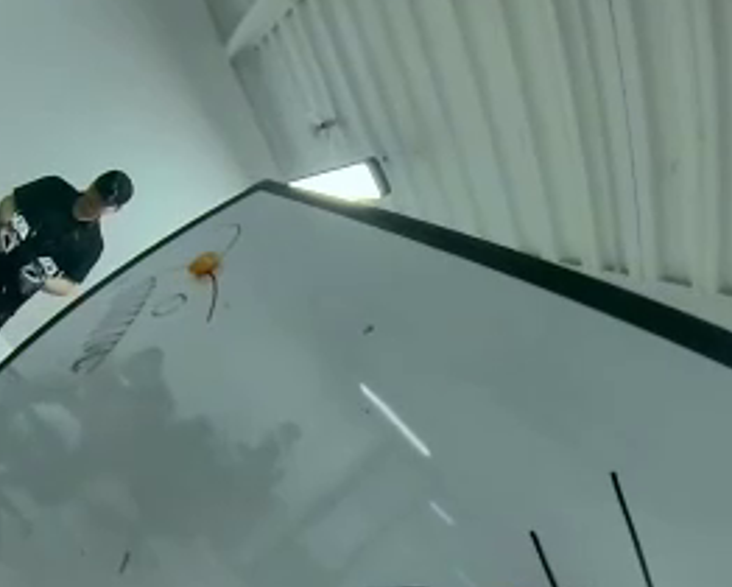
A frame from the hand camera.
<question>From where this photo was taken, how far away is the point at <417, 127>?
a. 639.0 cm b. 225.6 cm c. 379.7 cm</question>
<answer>b.</answer>
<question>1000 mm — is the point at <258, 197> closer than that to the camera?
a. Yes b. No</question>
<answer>a.</answer>
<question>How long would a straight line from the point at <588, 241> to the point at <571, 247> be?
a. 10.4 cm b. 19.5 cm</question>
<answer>a.</answer>
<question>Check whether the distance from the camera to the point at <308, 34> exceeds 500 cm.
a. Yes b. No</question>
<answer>b.</answer>
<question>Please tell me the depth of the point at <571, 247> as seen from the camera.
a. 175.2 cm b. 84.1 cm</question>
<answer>a.</answer>
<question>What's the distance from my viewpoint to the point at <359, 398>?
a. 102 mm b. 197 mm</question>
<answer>b.</answer>
